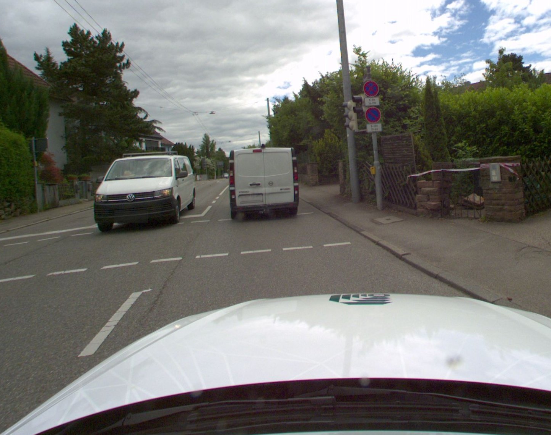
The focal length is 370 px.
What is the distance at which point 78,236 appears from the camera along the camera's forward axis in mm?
10481

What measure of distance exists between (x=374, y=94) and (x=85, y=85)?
27088mm

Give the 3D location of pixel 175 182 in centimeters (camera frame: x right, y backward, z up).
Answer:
(-256, -1082, 99)

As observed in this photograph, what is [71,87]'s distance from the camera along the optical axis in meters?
30.3

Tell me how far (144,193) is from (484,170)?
26.3 feet

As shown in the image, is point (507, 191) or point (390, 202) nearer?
point (507, 191)

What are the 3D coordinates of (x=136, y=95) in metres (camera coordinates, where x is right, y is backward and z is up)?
(-11.35, -33.31, 10.30)

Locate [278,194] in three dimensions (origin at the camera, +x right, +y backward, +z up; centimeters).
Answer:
(16, -983, 58)

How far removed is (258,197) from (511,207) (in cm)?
593

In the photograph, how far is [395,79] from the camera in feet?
39.1

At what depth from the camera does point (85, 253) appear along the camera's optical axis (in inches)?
317

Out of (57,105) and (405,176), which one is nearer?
(405,176)

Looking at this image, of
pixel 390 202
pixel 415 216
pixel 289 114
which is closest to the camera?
pixel 415 216

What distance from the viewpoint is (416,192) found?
812 cm

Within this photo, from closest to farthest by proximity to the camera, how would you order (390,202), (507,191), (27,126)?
(507,191) → (390,202) → (27,126)

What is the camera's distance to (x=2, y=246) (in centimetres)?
1067

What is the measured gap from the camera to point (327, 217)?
9.83m

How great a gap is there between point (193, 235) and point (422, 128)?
7.45 metres

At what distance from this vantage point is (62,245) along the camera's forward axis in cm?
923

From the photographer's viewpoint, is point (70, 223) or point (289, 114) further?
point (289, 114)

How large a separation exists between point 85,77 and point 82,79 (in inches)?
12.4

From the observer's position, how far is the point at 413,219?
25.0 ft

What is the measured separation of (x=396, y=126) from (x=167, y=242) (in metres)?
6.92
